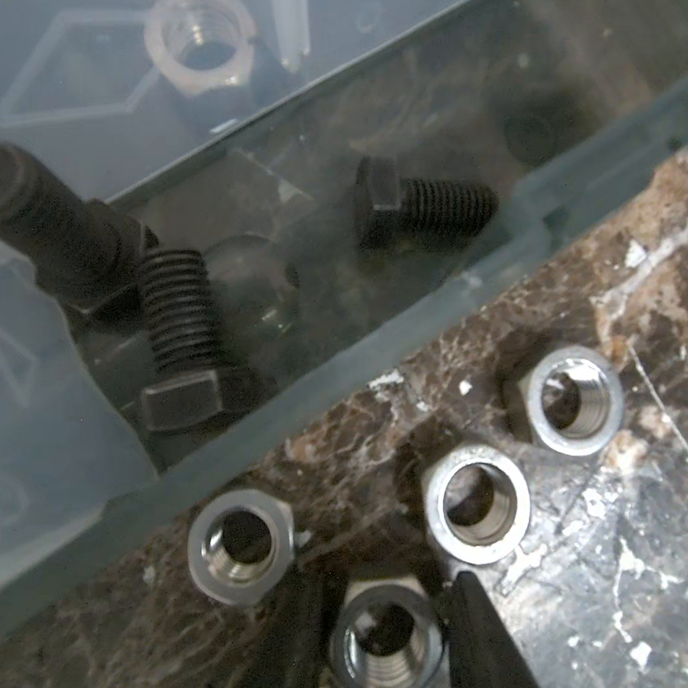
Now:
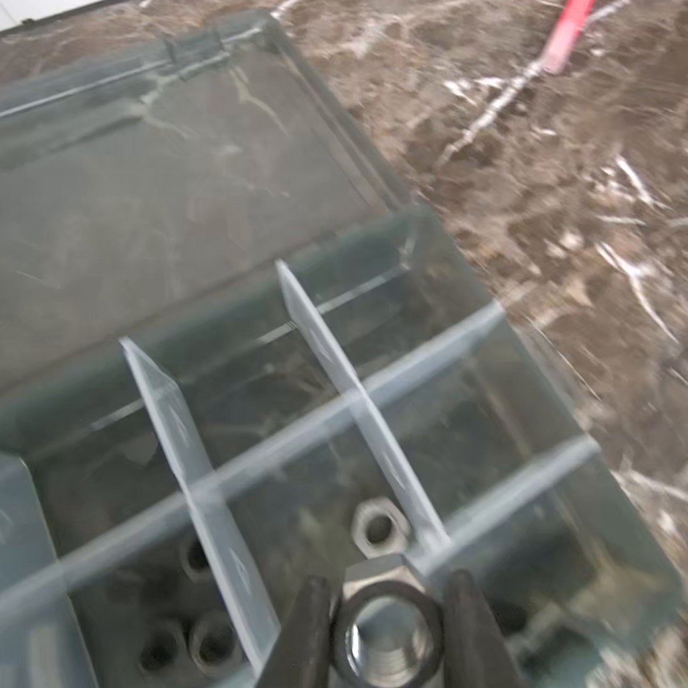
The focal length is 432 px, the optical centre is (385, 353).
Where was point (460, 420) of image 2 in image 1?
out of view
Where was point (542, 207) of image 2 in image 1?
out of view
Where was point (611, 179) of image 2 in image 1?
out of view
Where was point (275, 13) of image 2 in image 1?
out of view
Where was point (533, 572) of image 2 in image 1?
[509, 153]
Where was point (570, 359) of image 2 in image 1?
out of view
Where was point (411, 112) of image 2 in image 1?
out of view
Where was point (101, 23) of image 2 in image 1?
out of view
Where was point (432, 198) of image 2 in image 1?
out of view
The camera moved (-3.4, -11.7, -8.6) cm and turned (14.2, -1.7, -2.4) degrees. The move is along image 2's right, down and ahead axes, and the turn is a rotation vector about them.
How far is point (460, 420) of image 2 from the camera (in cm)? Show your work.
In image 1: out of view, so can't triangulate
Depth by eye: about 22.9 cm
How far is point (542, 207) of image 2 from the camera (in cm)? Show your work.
In image 1: out of view, so can't triangulate
Depth by eye: about 28.1 cm
